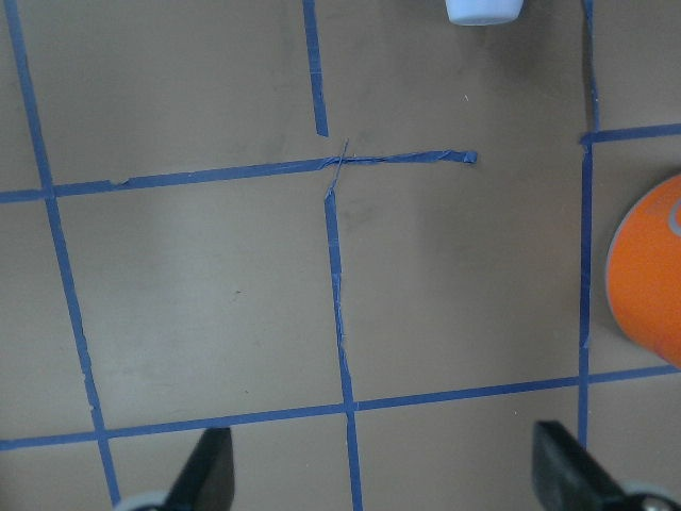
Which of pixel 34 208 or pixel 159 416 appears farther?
pixel 159 416

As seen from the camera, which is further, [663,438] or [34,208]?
[663,438]

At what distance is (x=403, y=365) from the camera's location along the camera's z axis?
0.47m

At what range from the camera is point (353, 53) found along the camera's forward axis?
416 millimetres

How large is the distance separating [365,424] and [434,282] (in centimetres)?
15.6

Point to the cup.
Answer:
(484,10)

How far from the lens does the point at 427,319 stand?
46.5cm

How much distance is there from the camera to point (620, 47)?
42.5 centimetres

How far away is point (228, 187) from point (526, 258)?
27.8 centimetres

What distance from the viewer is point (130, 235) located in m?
0.44

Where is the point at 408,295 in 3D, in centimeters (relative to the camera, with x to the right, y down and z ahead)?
(6.2, 3.5, 46.0)

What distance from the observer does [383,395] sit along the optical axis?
478 mm

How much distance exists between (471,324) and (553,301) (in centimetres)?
8.0

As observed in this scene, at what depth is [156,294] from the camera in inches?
17.63

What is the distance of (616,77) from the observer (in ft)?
1.41

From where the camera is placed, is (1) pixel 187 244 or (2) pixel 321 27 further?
(1) pixel 187 244

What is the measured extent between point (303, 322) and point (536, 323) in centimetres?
22.2

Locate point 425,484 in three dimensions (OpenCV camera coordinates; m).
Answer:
(0.084, 0.230, 0.500)
